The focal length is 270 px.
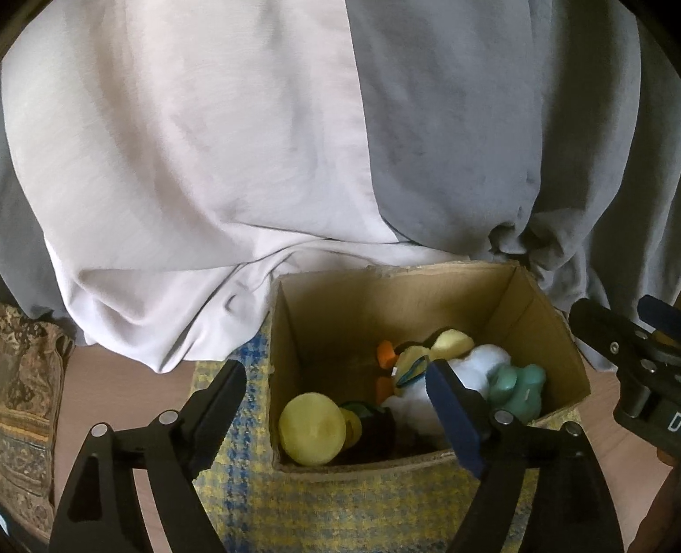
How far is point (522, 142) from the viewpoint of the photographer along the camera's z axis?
20.2 cm

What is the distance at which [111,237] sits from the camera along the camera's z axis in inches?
6.73

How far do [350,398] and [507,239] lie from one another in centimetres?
29.3

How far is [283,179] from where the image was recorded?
264 mm

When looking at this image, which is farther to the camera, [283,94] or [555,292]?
[555,292]

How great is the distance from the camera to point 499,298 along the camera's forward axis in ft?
0.81

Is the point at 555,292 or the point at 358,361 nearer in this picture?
the point at 358,361

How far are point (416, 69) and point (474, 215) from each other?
17.8 centimetres

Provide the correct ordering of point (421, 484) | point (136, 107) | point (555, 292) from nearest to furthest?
point (136, 107)
point (421, 484)
point (555, 292)

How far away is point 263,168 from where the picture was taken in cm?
24.9

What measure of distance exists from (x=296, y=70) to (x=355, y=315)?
235 mm

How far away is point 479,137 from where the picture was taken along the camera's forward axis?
0.730 ft

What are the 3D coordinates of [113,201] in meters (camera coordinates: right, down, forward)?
(-0.186, -0.065, 0.159)

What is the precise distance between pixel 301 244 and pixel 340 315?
0.16 metres

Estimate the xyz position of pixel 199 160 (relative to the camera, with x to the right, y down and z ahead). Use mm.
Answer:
(-139, -118, 226)

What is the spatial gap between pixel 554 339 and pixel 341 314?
0.633ft

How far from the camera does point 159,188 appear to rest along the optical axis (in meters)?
0.20

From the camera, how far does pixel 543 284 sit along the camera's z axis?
13.55 inches

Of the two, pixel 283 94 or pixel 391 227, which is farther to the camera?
pixel 391 227

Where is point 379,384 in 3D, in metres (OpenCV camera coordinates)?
(0.041, 0.112, 0.264)

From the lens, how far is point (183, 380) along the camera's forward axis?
293 millimetres

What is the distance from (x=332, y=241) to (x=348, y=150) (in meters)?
0.13

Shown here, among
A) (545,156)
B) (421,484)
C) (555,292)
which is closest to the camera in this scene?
(421,484)
